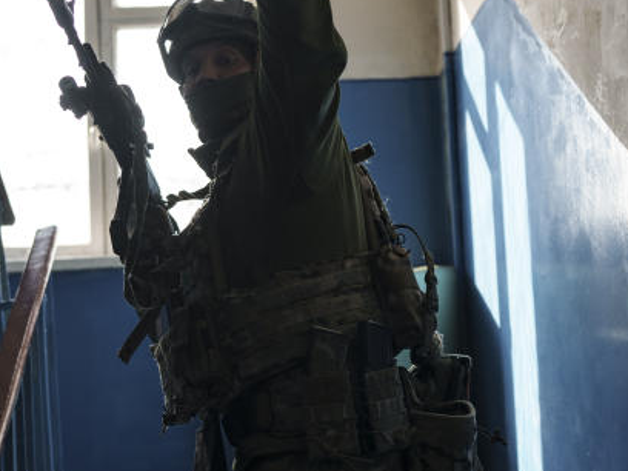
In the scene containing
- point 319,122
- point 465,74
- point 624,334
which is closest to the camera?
point 319,122

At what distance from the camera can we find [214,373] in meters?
1.97

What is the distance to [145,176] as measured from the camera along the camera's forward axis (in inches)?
89.0

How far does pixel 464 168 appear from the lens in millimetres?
4506

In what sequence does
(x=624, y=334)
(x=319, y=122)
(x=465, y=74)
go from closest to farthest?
(x=319, y=122) → (x=624, y=334) → (x=465, y=74)

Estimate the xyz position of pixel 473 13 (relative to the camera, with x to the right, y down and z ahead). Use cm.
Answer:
(59, -83, 426)

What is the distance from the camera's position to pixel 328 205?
2031 mm

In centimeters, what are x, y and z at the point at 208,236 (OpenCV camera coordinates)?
(-20, 0, 210)

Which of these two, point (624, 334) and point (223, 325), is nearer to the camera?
point (223, 325)

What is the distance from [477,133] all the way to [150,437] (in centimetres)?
180

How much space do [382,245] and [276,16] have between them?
543mm

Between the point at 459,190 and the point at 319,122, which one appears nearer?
the point at 319,122

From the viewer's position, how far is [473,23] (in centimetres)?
425

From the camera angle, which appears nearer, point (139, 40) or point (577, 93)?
point (577, 93)

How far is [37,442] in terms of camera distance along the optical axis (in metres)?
2.85

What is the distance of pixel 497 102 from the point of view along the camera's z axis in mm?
3863

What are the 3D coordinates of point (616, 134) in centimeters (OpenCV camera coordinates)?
(68, -23, 257)

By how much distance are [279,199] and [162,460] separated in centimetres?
284

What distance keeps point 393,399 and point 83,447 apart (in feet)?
9.50

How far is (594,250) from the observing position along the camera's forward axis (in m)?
2.76

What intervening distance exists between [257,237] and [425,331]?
346 mm

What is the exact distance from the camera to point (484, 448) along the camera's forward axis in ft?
13.8

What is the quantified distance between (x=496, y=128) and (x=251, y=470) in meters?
2.24
